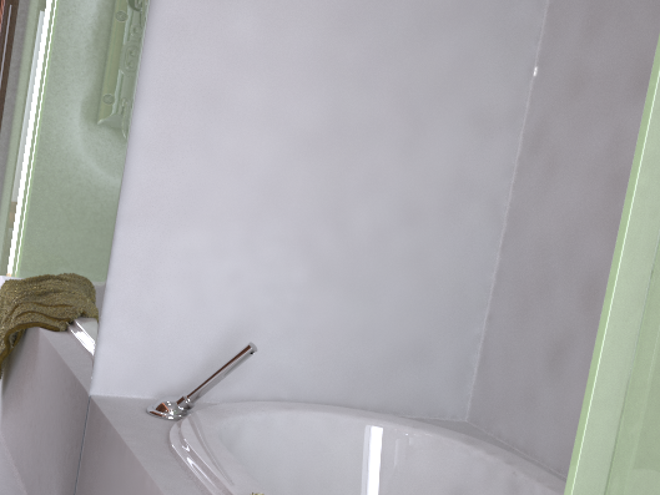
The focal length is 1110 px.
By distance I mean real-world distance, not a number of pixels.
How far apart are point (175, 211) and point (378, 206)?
53 cm

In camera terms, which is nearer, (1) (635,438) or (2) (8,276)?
(1) (635,438)

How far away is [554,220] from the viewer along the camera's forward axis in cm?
280

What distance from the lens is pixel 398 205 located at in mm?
2879

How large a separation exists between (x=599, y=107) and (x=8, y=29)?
1.38 metres

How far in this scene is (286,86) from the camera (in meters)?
2.71

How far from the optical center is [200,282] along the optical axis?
2.70 meters

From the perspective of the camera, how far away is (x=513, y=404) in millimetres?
2859

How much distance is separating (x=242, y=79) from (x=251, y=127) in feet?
0.38

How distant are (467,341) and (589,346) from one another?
0.48m

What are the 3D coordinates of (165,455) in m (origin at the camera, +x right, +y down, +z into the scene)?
(-0.33, 0.42, 2.24)

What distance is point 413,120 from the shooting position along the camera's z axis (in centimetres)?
286

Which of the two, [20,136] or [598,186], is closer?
[20,136]

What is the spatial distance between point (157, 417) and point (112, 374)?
0.19 meters

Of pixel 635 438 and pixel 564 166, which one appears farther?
pixel 564 166

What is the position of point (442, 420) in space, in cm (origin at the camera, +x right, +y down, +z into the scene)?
(31, 48, 301)

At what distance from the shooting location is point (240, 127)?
2.69 metres

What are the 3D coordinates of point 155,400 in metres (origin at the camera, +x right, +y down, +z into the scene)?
(-0.42, 0.37, 2.68)

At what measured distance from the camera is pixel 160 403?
2.55 m

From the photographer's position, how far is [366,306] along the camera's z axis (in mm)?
2883

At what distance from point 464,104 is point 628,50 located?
466 mm

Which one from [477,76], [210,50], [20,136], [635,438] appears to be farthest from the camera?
[477,76]

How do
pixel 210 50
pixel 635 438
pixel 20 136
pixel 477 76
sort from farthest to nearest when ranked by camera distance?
pixel 477 76 → pixel 210 50 → pixel 20 136 → pixel 635 438
